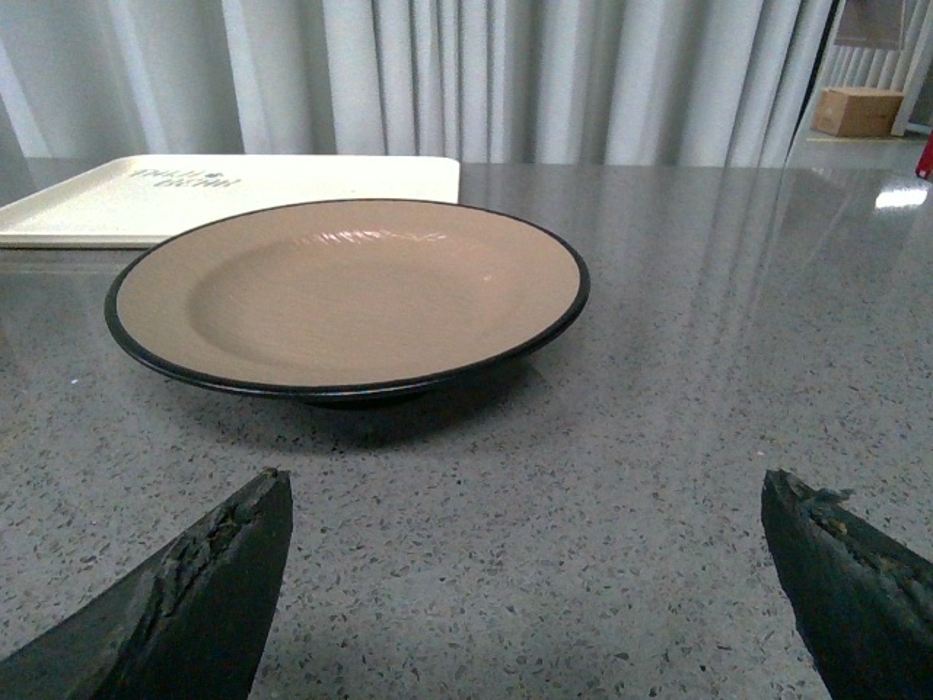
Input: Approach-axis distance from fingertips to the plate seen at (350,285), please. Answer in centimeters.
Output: 23.1 centimeters
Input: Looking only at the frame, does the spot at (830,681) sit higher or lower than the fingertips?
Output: lower
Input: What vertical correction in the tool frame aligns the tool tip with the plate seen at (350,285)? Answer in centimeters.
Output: 6.0 centimeters down
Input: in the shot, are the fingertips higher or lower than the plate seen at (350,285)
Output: lower
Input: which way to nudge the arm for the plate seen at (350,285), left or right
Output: left
